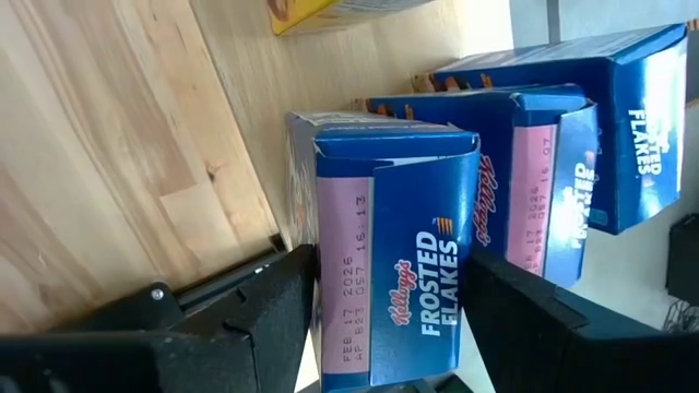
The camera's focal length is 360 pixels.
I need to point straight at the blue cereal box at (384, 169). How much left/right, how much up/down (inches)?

left 0.1 inches, up 1.3 inches

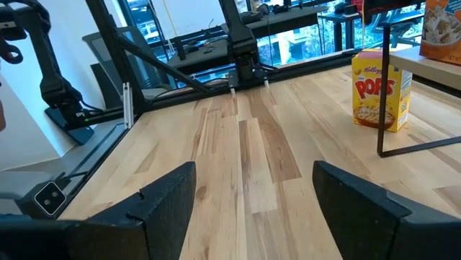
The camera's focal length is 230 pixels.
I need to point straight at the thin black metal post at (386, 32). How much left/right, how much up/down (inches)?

right 6.2 inches, up 2.7 inches

